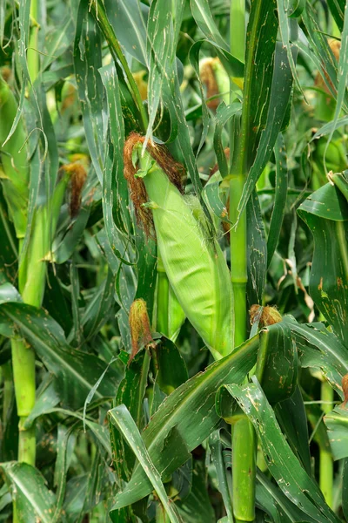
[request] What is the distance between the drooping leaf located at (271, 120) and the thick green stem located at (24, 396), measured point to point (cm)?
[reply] 57.6 cm.
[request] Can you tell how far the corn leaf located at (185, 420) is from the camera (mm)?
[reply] 1100 mm.
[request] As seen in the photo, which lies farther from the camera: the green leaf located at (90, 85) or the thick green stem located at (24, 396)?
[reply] The thick green stem.
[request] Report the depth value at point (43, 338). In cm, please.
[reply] 139.2 cm.
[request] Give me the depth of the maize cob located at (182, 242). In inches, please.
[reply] 42.7 in.
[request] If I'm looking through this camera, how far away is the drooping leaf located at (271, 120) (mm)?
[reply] 1072 mm.
